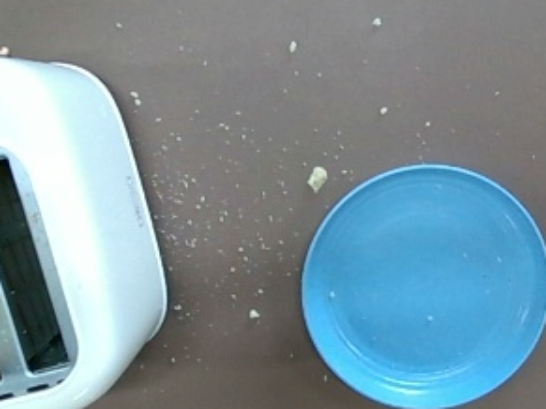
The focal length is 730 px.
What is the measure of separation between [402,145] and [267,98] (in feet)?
0.371

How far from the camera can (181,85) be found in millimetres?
575

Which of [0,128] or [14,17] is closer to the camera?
[0,128]

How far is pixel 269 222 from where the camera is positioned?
1.924 ft

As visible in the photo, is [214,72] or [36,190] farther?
[214,72]

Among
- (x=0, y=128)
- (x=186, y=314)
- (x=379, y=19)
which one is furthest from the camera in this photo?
(x=186, y=314)

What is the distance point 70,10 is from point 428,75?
28.3 cm

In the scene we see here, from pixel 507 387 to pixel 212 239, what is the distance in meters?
0.274

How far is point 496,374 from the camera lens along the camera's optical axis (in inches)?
22.53

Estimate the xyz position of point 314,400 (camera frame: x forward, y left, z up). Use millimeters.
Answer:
(604, -35, -162)

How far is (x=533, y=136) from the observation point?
22.41 inches

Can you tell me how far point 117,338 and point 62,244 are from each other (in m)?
0.068

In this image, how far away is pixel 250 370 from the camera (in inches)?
23.72

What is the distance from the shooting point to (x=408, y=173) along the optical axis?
55.9cm

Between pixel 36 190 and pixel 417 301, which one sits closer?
pixel 36 190

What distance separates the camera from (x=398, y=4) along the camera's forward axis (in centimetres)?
56.1

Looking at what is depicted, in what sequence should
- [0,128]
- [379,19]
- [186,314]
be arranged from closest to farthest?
[0,128] → [379,19] → [186,314]

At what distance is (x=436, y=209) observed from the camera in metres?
0.571

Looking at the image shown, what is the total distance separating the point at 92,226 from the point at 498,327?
332 mm

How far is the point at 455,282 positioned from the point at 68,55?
35.3cm

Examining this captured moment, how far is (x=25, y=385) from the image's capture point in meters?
0.444

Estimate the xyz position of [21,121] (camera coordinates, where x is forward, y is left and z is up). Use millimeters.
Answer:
(422, 141, 47)

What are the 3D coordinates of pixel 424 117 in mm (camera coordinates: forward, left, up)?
(571, -121, 69)
